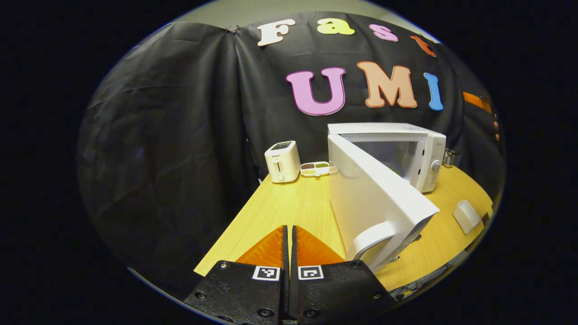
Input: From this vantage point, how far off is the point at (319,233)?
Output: 0.322 metres
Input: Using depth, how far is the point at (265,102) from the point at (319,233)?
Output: 0.743 metres
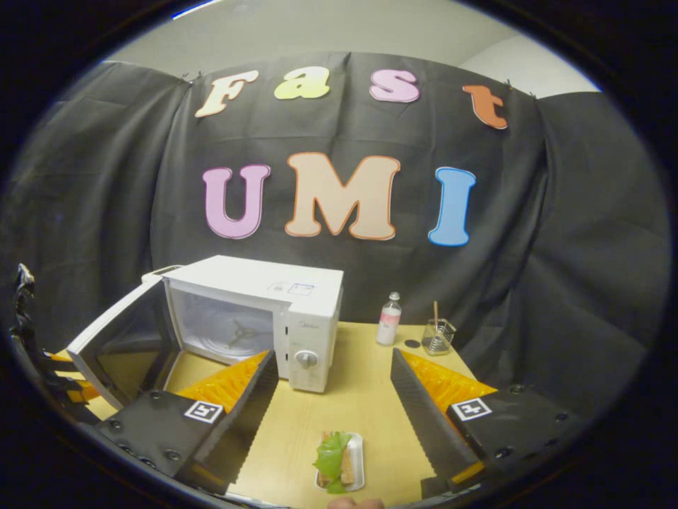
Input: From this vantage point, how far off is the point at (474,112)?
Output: 0.557 metres
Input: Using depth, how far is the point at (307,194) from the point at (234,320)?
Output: 0.492 metres
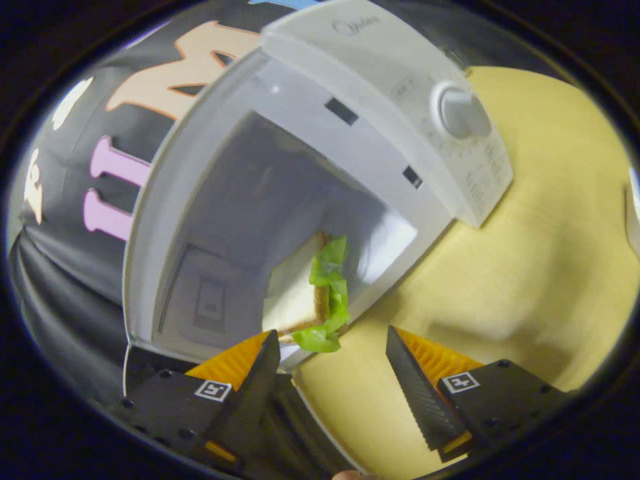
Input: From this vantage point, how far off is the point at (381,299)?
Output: 0.220 metres
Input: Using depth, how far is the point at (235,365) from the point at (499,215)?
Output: 0.256 metres
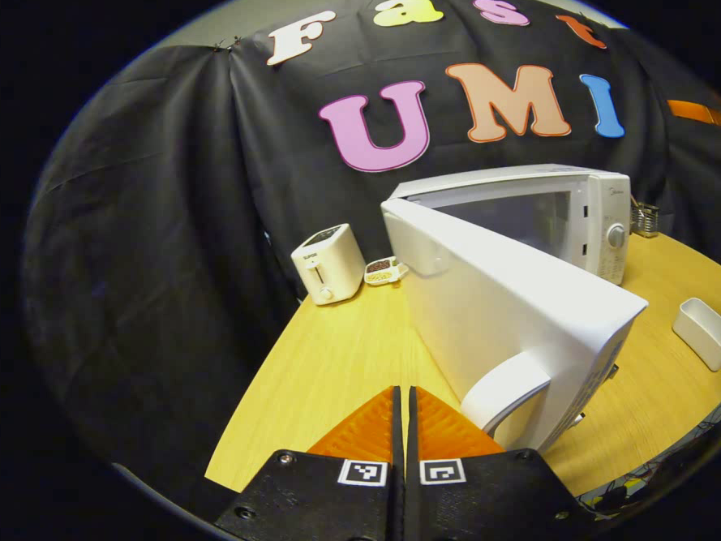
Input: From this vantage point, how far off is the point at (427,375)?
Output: 0.318 metres
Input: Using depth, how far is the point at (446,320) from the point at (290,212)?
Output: 0.681 metres
